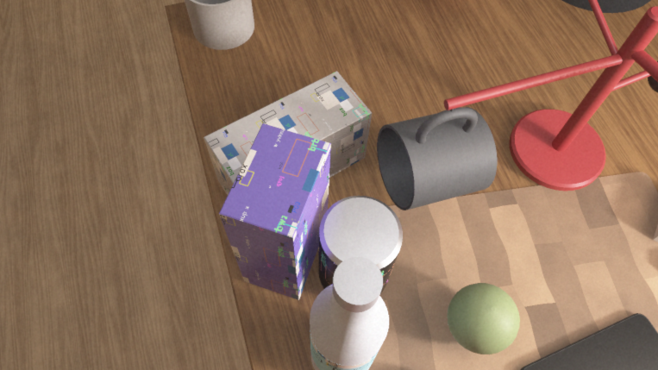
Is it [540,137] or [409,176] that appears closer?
[409,176]

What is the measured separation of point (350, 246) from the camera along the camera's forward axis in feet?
1.501

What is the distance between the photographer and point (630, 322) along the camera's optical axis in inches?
21.06

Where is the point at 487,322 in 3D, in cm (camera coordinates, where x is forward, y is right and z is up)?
(47.5, 14.2, -12.3)

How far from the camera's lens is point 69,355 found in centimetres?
116.2

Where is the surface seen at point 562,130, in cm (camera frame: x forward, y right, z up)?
(60.0, 26.4, 6.1)

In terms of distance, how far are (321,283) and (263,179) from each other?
0.566 feet

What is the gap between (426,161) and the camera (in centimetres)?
49.5

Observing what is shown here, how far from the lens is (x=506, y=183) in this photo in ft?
2.030

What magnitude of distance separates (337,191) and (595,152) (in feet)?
1.007

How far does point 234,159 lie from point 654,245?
46.6 cm

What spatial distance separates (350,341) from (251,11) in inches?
19.07

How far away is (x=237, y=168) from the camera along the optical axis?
51.4 cm

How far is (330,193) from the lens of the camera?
23.89 inches

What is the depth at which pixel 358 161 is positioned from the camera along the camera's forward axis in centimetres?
62.8

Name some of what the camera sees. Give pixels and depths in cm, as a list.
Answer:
- ball (483, 318): 47.6 cm
- can (359, 235): 46.2 cm
- mug (436, 157): 49.8 cm
- bottle (348, 322): 34.8 cm
